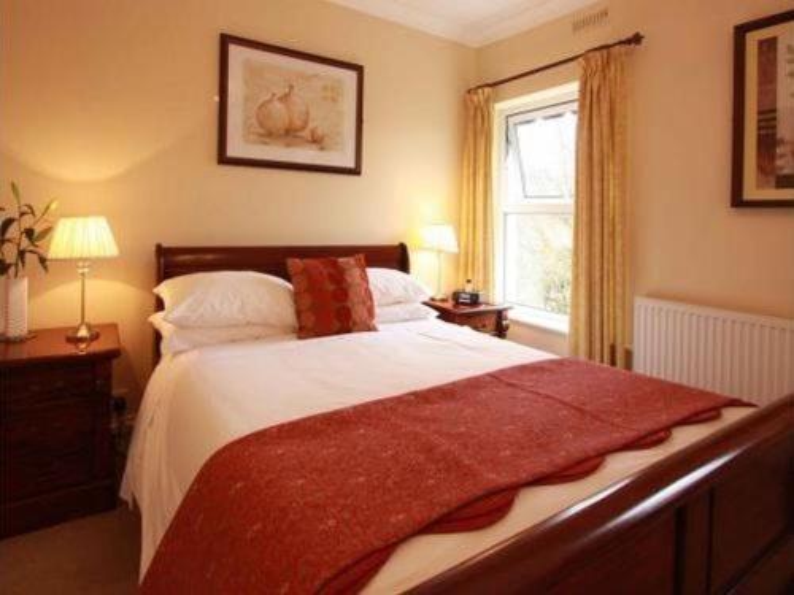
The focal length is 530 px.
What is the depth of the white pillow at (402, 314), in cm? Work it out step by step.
Edge pixels: (375, 318), (437, 312)
Real size ≈ 35.0 cm
Apparent size = √((437 - 375)² + (318 - 312)²) = 62 px
Depth = focal length · real size / apparent size = 530 · 35.0 / 62 = 299.2 cm
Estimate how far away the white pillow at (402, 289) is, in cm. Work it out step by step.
Edge pixels: (372, 294), (427, 289)
Real size ≈ 31.5 cm
Apparent size = √((427 - 372)² + (294 - 289)²) = 55 px
Depth = focal length · real size / apparent size = 530 · 31.5 / 55 = 303.5 cm
